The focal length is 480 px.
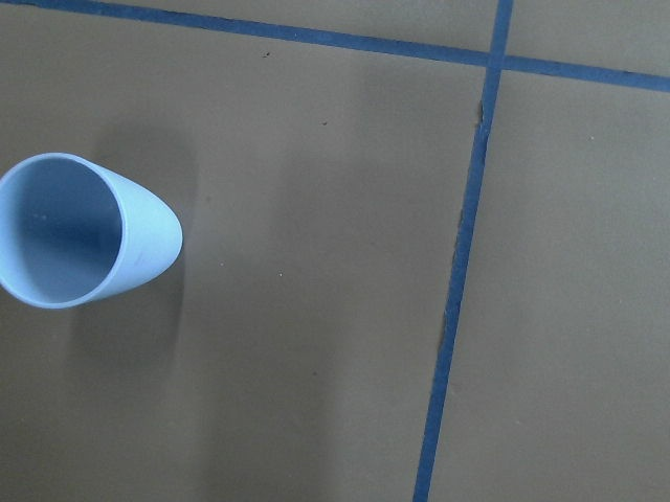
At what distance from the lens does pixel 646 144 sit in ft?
1.063

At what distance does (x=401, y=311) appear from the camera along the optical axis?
1.098 ft

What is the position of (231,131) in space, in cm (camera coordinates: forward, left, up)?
(34.3, 7.4, 8.4)

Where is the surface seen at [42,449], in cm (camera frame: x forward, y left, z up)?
(35.2, 21.5, -14.6)

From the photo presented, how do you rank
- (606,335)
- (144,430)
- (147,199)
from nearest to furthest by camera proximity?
1. (147,199)
2. (606,335)
3. (144,430)

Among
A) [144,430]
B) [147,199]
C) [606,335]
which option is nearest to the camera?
[147,199]

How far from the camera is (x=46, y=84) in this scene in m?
0.353

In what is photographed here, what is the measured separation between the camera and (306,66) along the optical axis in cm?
34.0

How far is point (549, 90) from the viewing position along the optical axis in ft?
1.077

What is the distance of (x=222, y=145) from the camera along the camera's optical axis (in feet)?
1.127

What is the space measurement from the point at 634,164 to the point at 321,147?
21.2 cm

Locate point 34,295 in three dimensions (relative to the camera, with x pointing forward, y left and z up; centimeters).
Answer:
(25.0, 15.6, -2.4)

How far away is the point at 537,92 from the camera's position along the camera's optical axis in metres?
0.329

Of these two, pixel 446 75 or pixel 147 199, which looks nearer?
pixel 147 199

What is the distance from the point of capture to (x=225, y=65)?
1.128ft

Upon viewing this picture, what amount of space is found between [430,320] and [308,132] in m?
0.156

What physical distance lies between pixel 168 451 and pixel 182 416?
0.027m

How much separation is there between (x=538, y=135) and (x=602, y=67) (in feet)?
0.204

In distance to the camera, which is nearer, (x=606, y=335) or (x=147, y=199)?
(x=147, y=199)

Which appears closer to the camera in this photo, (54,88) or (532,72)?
(532,72)

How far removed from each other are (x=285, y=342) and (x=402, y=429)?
0.331 feet

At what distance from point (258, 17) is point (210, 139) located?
0.304ft

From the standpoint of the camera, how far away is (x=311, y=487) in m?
0.339
